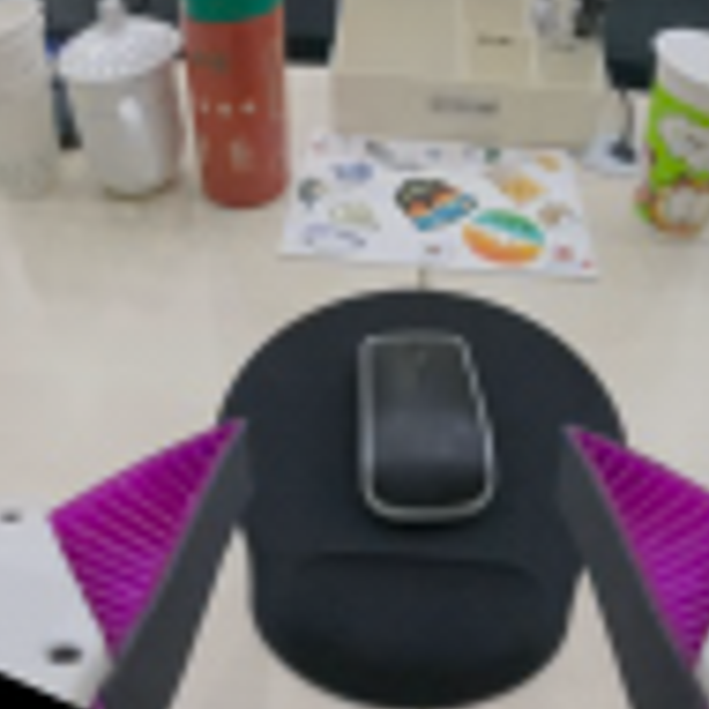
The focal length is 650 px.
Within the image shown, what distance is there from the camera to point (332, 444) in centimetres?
33.0

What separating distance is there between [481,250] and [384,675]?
0.914 feet

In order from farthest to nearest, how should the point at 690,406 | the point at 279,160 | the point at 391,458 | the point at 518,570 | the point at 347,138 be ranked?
the point at 347,138 > the point at 279,160 > the point at 690,406 > the point at 391,458 > the point at 518,570

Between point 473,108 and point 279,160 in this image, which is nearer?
point 279,160

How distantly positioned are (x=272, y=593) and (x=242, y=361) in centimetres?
14.0

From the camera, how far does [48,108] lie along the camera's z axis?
0.42m

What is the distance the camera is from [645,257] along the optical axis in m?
0.42

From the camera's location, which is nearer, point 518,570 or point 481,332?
point 518,570

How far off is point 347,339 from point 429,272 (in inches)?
3.06

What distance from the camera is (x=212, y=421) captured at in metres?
0.34

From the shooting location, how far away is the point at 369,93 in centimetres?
47.5

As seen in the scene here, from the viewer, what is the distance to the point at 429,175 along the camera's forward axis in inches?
18.59

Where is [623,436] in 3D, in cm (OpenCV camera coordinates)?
(14.0, 4.9, 32.8)

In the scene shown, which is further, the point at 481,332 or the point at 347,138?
the point at 347,138

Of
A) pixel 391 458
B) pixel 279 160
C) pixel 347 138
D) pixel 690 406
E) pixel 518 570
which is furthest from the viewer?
pixel 347 138

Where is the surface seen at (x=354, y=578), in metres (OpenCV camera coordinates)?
(-0.001, 0.100, 0.278)

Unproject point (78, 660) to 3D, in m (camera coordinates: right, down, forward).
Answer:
(-0.038, 0.045, 0.077)

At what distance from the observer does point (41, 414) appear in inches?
13.30

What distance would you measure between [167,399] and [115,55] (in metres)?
0.22

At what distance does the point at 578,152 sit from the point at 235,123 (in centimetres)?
28.3

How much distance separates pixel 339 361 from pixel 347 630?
154mm

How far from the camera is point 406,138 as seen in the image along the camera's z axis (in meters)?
0.50

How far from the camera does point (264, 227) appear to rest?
439 mm
